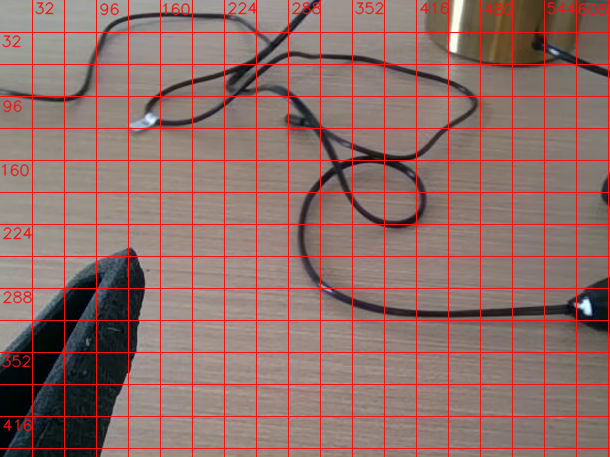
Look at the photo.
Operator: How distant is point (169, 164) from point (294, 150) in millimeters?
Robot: 81
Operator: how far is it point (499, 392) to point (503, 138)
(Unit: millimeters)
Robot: 211
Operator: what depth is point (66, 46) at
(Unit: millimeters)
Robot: 570
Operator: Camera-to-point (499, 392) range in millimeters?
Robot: 328
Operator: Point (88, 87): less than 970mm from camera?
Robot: Yes.
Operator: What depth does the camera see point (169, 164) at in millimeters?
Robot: 459
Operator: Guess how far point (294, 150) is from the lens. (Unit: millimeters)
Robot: 475
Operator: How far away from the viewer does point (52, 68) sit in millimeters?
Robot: 543
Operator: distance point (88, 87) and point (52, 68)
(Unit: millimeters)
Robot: 39
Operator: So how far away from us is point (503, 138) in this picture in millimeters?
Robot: 481
